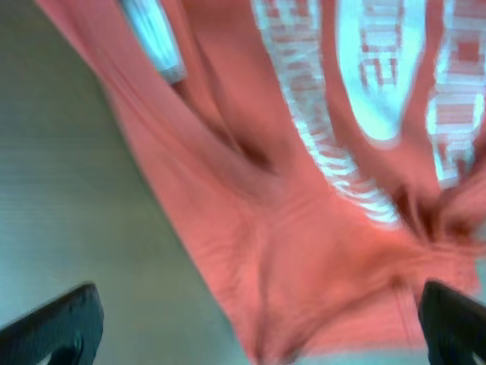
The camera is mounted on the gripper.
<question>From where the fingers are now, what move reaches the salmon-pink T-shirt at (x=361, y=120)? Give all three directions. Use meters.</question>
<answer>Right by 0.07 m; up by 0.01 m; forward by 0.14 m.</answer>
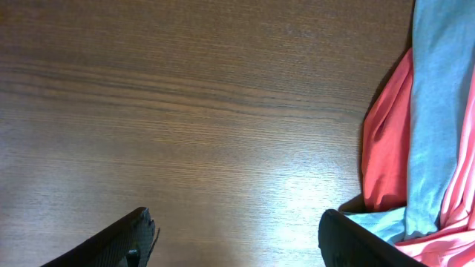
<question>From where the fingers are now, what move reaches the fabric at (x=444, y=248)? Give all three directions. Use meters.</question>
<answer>Right by 0.25 m; down by 0.17 m; forward by 0.13 m.</answer>
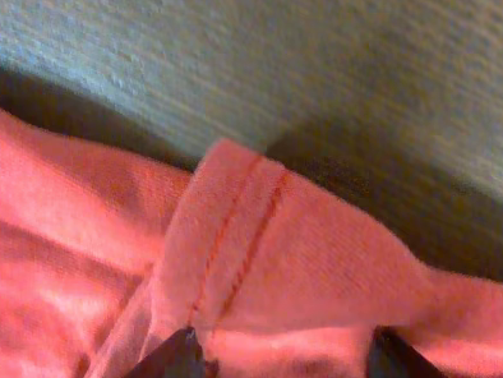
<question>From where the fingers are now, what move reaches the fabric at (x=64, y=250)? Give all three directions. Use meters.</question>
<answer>Left by 0.05 m; up by 0.02 m; forward by 0.01 m.</answer>
